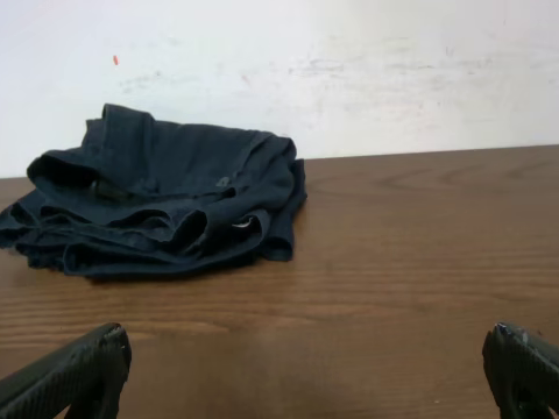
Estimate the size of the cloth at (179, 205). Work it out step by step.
Physical size ≈ 25.6 cm
Edge pixels: (29, 179), (292, 225)
Apparent size = √((292 − 29)² + (225 − 179)²) = 267 px
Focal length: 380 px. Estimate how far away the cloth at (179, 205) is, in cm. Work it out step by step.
Depth = focal length × physical size / apparent size = 380 × 25.6 / 267 = 36.4 cm
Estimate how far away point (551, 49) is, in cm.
57.3
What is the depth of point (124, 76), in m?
0.533
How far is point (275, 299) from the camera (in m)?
0.347
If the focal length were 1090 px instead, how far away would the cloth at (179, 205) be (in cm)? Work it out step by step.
Depth = focal length × physical size / apparent size = 1090 × 25.6 / 267 = 104.5 cm
